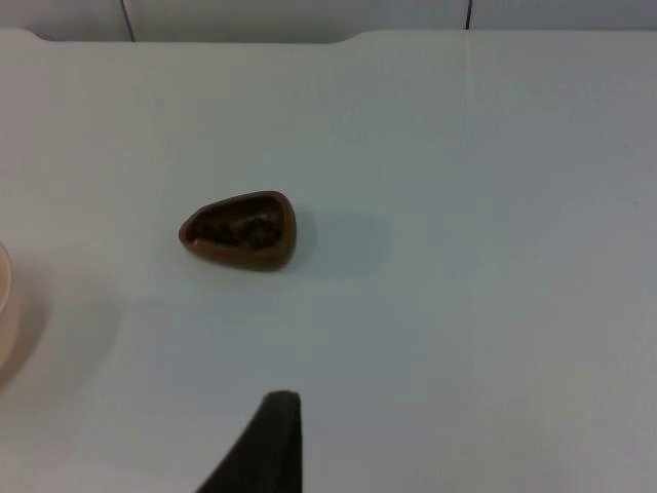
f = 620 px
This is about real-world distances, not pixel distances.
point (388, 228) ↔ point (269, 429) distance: 43 cm.
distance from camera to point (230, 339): 46 cm.
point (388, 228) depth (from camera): 53 cm.
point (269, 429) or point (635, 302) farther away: Point (635, 302).
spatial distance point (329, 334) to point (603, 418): 19 cm.
